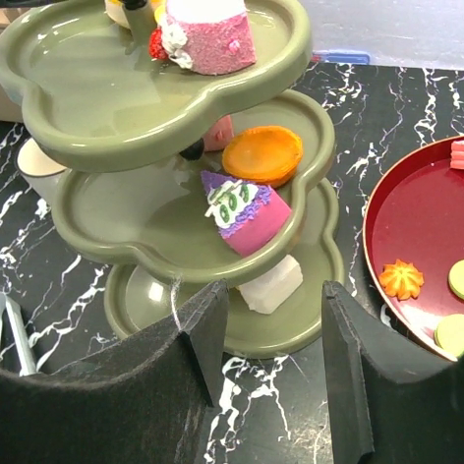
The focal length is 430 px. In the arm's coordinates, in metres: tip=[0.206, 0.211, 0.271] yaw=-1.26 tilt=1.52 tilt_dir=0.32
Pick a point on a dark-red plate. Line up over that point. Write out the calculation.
Dark-red plate: pixel (435, 223)
Going straight down, the gripper lands at: (323, 444)
Error right in the image ≈ 0.136 m
Error up in the image ≈ 0.217 m
Image right, in the arm's axes = (cos(yaw), sin(yaw)) = (cos(-1.26), sin(-1.26)) = (0.306, -0.952)
Image up, in the arm's axes = (-sin(yaw), cos(yaw)) = (0.952, 0.306)
Move = error right × image right + error up × image up = 0.136 × (0.306, -0.952) + 0.217 × (0.952, 0.306) = (0.248, -0.063) m
Target = tip + move = (0.206, 0.211) + (0.248, -0.063) = (0.454, 0.148) m
Distance to move = √(0.248² + (-0.063)²) = 0.256 m
Already lined up (within 0.02 m)? 0.256 ≥ 0.02, so no
